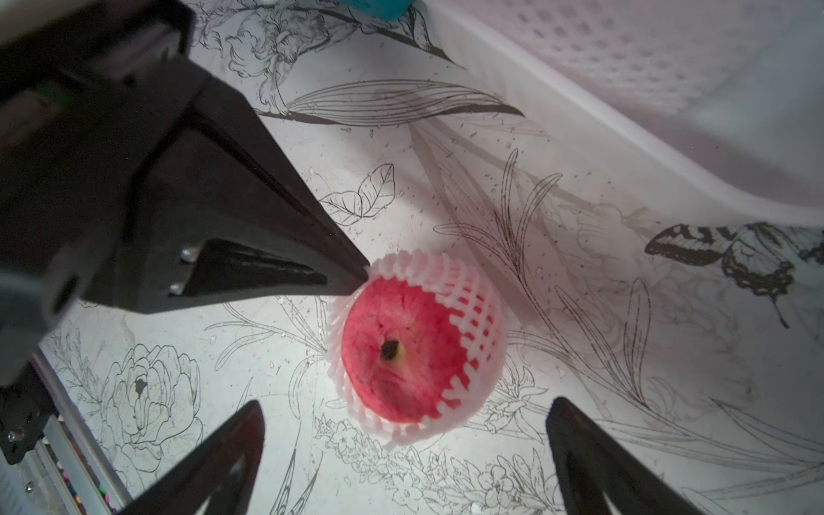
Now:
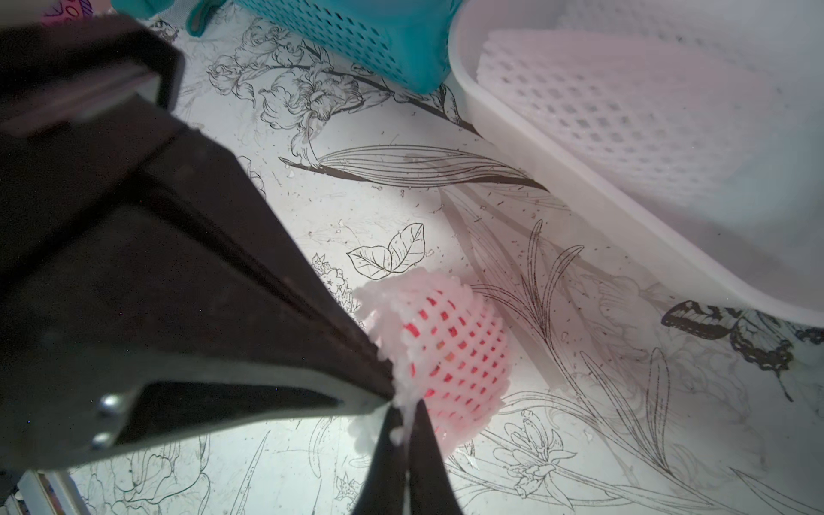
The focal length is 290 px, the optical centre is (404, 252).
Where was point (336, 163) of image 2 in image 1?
[304, 108]
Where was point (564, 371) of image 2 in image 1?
[537, 308]
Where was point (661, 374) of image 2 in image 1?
[642, 305]
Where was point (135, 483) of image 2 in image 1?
[139, 427]
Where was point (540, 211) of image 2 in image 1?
[516, 140]
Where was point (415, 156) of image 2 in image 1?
[384, 91]
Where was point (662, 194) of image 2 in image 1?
[643, 98]
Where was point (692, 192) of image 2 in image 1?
[678, 91]
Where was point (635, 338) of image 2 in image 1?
[615, 269]
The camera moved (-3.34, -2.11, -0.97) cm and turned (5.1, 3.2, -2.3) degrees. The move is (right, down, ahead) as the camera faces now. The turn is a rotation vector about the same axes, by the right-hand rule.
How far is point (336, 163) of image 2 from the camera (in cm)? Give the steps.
In image 1: (304, 108)
Lens distortion: small, but non-square pixels can throw off triangulation
Depth: about 25.9 cm
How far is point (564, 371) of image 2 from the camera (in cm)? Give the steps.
In image 1: (537, 308)
Lens distortion: small
With the camera's turn undone = (537, 308) rotated by (-5.1, -3.2, 2.3) degrees = (518, 339)
Shift in x = 518 - 564 = -46 px
Pixels from centre = 518 - 404 = 114 px
Depth = (focal length * move right - pixels from centre * move ahead) / shift = (290 * (-3.34) - 114 * (-0.97)) / (-46) = (-968.6 - (-110.58)) / (-46) = -858.02 / (-46) = 18.7 cm
